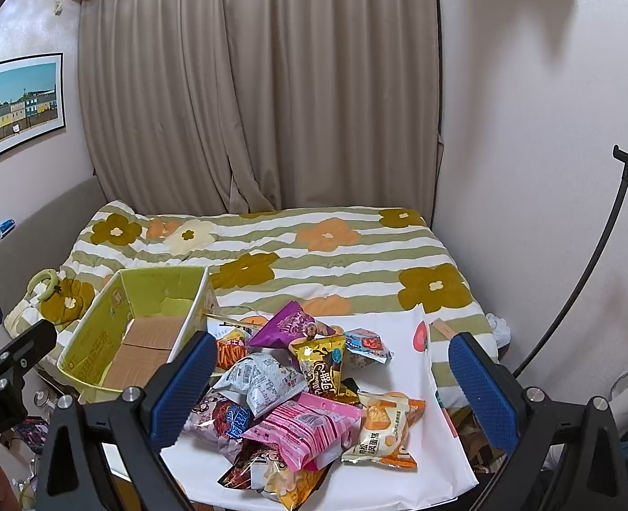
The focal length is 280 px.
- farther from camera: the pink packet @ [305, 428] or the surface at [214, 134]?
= surface at [214, 134]
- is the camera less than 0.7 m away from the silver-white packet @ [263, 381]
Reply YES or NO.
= YES
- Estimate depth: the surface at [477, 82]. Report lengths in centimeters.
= 82.6
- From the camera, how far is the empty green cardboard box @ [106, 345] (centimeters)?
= 44.8
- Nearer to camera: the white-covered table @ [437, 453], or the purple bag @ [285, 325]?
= white-covered table
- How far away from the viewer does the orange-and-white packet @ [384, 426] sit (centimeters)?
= 31.2
